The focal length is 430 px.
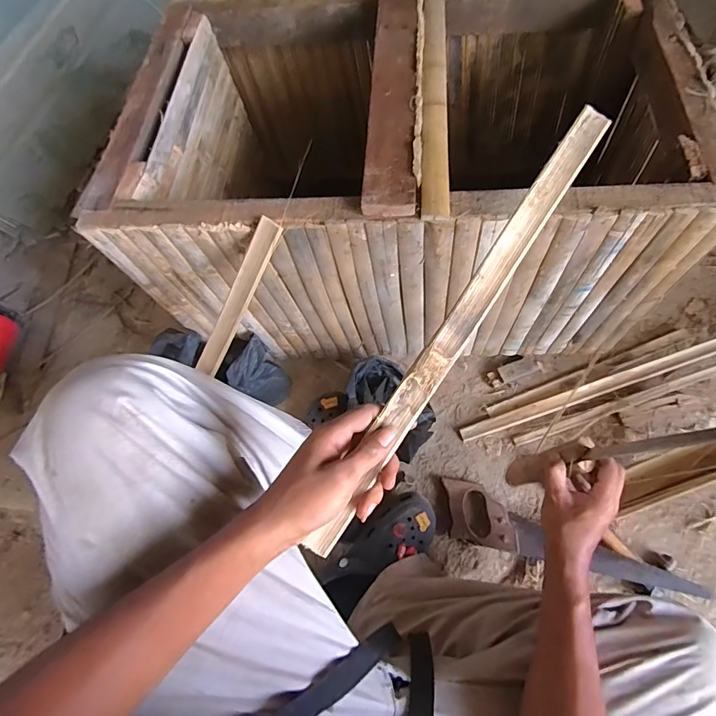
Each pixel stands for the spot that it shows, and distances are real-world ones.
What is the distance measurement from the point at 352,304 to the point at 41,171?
97.0 cm

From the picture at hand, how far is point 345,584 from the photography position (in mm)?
656

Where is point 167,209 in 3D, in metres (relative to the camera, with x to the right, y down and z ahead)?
(-0.226, -0.181, 0.532)

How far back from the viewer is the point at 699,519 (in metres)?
0.684

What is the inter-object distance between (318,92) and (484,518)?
2.830 feet

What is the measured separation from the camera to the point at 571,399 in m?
0.778

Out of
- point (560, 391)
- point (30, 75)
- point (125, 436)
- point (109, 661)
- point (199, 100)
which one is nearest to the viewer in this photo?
point (109, 661)

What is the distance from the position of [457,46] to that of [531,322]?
0.509 meters

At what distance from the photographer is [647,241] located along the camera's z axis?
0.480 m

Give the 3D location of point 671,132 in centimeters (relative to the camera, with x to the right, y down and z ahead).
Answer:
(40.1, -28.8, 50.7)

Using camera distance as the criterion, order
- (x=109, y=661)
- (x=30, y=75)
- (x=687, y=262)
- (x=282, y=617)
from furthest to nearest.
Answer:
(x=30, y=75)
(x=687, y=262)
(x=282, y=617)
(x=109, y=661)

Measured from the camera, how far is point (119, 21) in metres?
1.288

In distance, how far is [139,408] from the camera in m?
0.374

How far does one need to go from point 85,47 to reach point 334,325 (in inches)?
45.80

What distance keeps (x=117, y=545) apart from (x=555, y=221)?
1.696 feet

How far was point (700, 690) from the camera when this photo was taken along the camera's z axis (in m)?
0.422

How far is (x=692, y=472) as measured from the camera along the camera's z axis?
64.8cm

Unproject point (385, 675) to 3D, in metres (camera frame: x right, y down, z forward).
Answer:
(0.029, 0.305, 0.427)

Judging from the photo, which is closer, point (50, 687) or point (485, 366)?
point (50, 687)

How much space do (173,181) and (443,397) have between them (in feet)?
1.897

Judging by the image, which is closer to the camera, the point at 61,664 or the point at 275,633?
the point at 61,664

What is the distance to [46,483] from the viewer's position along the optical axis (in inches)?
14.24
